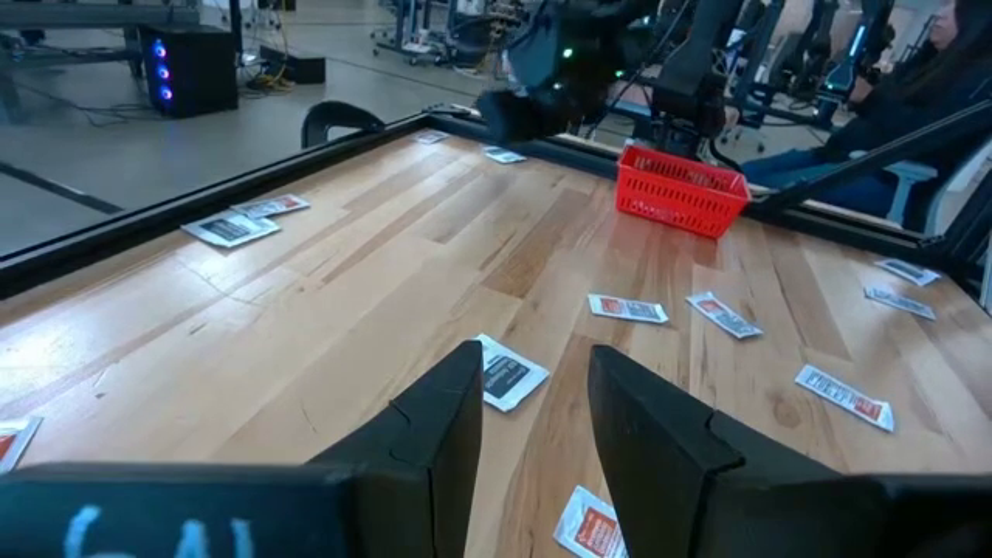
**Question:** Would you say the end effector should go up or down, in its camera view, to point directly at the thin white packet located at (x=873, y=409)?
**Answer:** Down.

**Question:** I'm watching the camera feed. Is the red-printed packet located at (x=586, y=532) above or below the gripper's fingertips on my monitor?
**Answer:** Below.

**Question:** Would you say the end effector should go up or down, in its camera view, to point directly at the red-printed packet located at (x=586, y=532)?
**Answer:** Down.

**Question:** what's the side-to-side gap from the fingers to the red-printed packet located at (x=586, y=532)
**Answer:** Right 3.1cm.

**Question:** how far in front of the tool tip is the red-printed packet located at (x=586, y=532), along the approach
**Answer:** 8.8cm.

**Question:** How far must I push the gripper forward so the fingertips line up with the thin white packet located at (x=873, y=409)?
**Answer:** 21.2cm.

